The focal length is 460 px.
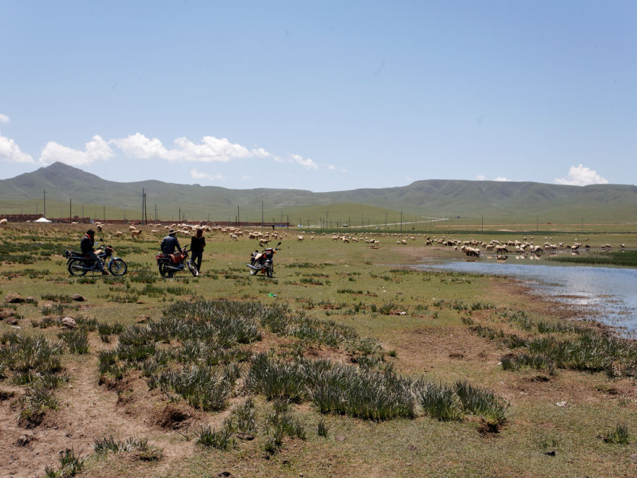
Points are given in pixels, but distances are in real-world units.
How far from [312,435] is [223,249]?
129 ft

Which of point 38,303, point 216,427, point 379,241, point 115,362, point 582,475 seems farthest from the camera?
point 379,241

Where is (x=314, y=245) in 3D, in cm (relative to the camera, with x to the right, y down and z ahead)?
(-41, 80, 5487)

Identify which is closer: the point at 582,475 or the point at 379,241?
the point at 582,475

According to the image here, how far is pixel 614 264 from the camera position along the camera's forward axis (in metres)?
38.2

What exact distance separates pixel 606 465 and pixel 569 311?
1306 centimetres

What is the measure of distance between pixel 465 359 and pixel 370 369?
2.68m

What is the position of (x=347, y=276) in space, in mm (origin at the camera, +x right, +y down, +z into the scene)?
(1616, 2114, 26162)

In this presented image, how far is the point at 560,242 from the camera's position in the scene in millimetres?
71767

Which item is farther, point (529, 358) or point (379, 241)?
point (379, 241)

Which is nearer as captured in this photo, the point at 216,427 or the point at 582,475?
the point at 582,475

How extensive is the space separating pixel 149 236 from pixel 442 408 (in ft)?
182

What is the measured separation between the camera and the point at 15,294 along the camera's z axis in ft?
46.1

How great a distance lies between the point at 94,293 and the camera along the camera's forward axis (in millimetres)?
16672

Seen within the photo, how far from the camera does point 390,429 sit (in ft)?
20.5

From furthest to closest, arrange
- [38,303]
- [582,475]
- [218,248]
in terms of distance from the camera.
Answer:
[218,248]
[38,303]
[582,475]

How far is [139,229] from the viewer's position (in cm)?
6771

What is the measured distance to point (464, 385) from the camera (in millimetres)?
7536

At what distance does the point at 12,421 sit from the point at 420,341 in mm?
8582

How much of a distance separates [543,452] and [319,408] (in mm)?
2967

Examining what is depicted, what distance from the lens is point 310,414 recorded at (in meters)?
6.69

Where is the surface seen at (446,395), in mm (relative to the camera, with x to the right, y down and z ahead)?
(1934, 2363, 7019)

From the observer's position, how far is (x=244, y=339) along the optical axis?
33.5 ft
